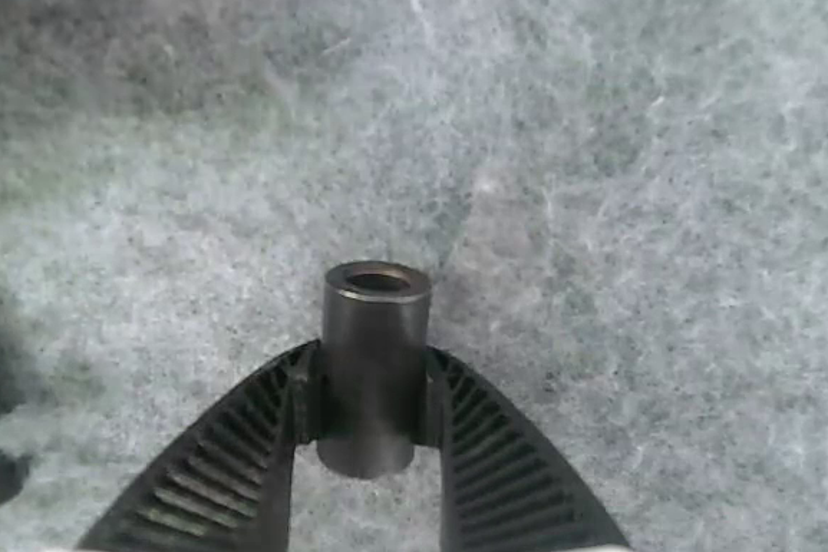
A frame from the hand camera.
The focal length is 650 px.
will need to grip the dark sleeve located at (x=376, y=326), how wide is it
[cm] Roughly is fine. 2
In the real world, how long is the dark sleeve located at (x=376, y=326)? [cm] Roughly is fine. 4
